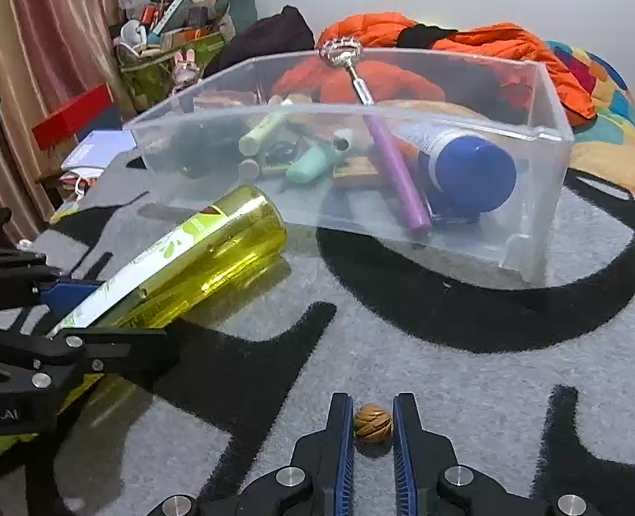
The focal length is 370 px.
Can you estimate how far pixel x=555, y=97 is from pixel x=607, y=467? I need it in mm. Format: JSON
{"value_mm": 172}
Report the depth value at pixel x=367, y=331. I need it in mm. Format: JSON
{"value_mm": 154}
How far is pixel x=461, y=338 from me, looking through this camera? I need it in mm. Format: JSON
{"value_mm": 143}
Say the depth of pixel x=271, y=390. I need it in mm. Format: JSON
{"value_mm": 141}
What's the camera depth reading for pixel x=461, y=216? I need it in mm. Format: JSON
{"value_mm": 161}
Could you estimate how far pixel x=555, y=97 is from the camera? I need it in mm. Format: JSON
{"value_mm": 145}
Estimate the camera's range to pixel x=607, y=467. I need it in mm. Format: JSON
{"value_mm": 88}
